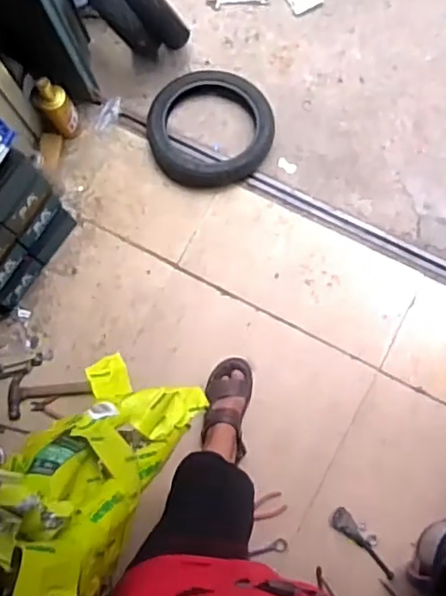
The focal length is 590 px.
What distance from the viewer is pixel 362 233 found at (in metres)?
1.595

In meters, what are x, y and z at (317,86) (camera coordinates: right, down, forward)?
(0.276, -0.618, 1.755)

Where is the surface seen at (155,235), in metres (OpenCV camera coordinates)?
(-0.187, -0.172, 1.621)

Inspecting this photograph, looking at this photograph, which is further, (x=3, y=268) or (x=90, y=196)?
(x=90, y=196)

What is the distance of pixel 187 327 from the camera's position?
1532 mm

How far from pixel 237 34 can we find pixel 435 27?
23.20 inches

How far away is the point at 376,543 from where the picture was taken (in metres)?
1.428

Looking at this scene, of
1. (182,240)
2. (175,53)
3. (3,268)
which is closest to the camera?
(3,268)

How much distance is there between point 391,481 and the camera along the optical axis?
1.463 meters

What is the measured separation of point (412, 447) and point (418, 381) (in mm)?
167

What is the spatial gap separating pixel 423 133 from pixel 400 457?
90.5cm

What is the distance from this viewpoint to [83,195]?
64.97 inches

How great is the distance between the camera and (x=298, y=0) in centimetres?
184.1

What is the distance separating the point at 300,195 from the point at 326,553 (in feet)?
3.060

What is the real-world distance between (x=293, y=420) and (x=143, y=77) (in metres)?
1.077

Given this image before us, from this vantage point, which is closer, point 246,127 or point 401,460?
point 401,460

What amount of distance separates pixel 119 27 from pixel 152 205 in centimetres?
45.0

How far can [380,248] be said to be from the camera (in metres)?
1.585

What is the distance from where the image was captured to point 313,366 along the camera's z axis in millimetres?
1533

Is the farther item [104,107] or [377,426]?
[104,107]

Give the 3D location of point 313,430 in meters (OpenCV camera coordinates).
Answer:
(0.230, 0.338, 1.495)

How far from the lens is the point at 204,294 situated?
1548mm

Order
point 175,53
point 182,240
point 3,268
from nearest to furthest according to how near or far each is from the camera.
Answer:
point 3,268, point 182,240, point 175,53
